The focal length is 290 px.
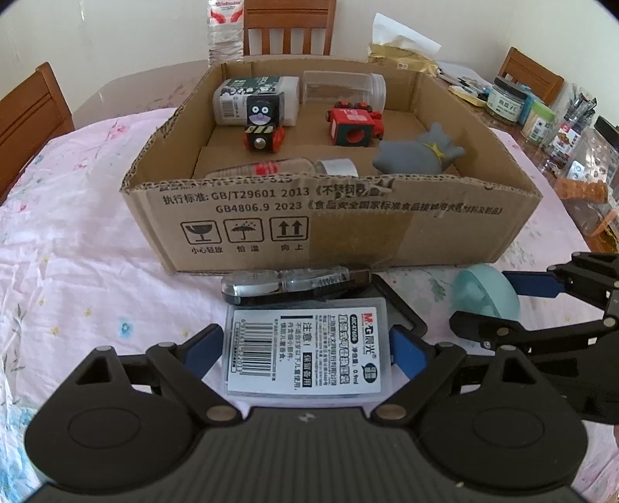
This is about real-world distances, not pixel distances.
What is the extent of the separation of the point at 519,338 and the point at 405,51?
1.659 ft

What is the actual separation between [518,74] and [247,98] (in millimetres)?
1428

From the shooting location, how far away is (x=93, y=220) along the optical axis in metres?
0.201

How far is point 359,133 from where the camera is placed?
9.52 inches

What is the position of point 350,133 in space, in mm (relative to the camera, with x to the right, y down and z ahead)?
(40, -115, 242)

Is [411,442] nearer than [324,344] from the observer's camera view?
Yes

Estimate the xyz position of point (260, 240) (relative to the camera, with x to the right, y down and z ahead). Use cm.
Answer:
(-2.5, -1.1, 15.5)

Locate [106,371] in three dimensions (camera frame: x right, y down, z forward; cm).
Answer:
(-6.7, 3.8, 7.5)

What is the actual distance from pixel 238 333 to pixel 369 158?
182 millimetres

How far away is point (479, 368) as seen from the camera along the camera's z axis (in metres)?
0.079

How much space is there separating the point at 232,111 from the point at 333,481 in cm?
28.5

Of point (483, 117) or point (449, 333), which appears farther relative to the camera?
point (483, 117)

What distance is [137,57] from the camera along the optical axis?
86.8 cm

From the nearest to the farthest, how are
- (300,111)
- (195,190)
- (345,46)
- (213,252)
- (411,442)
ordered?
(411,442), (195,190), (213,252), (300,111), (345,46)

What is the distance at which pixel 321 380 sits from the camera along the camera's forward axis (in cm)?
12.9

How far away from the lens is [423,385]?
69 millimetres

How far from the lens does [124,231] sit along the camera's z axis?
0.197 m

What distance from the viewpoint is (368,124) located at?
0.233 m

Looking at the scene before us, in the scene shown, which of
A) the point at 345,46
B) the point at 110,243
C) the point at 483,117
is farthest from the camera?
the point at 345,46

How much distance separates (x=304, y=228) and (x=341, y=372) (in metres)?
0.075

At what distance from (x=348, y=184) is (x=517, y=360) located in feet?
0.333

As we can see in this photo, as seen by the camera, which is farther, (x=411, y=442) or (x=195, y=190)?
(x=195, y=190)

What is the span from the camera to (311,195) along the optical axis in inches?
5.19
